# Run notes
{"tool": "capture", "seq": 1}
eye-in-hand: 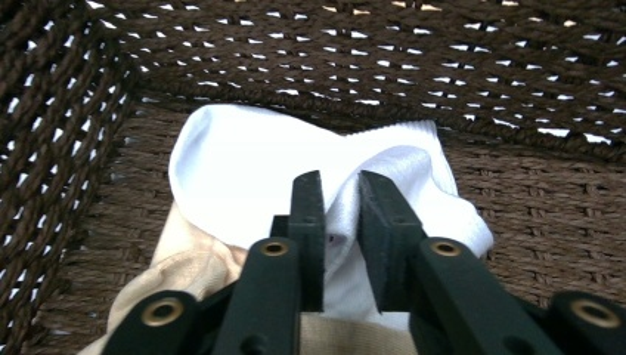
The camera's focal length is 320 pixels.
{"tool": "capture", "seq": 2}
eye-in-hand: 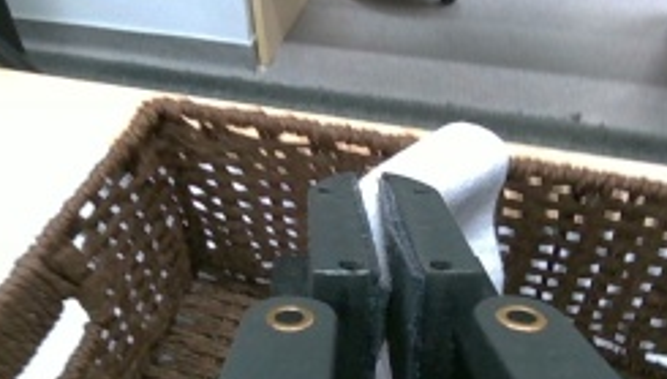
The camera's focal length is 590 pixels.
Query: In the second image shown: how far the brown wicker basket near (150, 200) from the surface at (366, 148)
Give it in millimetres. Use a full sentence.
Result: distance from the brown wicker basket near (150, 200) to the surface at (366, 148) is roughly 102 mm
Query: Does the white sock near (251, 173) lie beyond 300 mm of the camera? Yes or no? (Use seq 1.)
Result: No
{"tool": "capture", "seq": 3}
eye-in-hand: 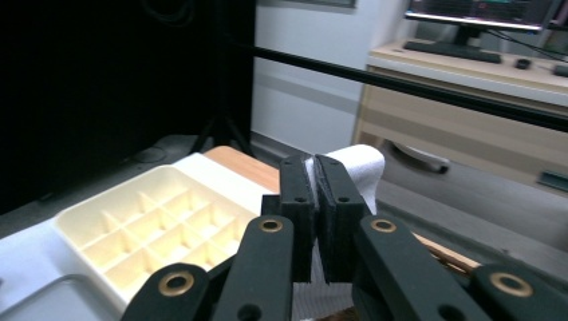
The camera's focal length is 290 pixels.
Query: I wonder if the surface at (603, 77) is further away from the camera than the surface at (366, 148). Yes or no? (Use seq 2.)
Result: Yes
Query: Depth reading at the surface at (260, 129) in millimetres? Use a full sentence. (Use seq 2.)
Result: Looking through the camera, the surface at (260, 129) is about 259 mm away.
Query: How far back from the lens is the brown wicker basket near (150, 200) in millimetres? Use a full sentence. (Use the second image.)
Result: From the lens, the brown wicker basket near (150, 200) is about 269 mm away.
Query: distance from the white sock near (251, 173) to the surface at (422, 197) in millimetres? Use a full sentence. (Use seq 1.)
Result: From the white sock near (251, 173) to the surface at (422, 197) it is 82 mm.
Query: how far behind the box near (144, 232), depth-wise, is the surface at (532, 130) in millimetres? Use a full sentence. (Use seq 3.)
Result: The difference in camera distance, the surface at (532, 130) minus the box near (144, 232), is 673 mm.
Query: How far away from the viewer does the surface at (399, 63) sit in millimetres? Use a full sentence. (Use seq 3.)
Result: The surface at (399, 63) appears at a camera distance of 1298 mm.
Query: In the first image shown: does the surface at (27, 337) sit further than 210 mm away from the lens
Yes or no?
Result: No
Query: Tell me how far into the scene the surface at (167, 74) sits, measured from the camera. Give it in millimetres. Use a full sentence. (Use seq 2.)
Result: The camera is separated from the surface at (167, 74) by 1577 mm.
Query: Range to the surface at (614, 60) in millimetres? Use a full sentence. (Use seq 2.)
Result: The photo places the surface at (614, 60) at a depth of 1575 mm.
